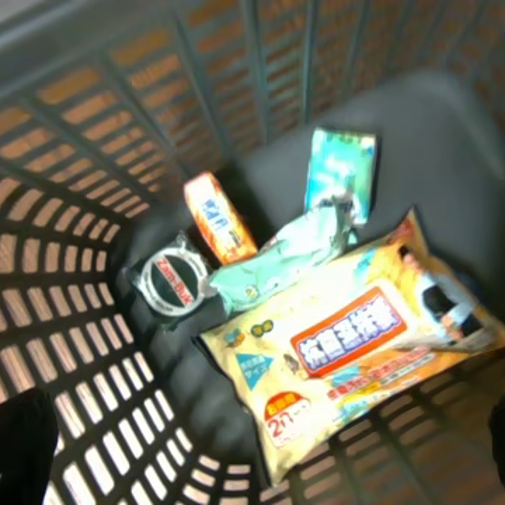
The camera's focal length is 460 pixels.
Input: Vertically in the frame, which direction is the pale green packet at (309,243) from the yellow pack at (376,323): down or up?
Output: up
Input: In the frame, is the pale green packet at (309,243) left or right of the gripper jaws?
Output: right
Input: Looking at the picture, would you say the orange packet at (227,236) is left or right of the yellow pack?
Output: left
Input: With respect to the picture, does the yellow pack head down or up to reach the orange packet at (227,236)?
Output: up
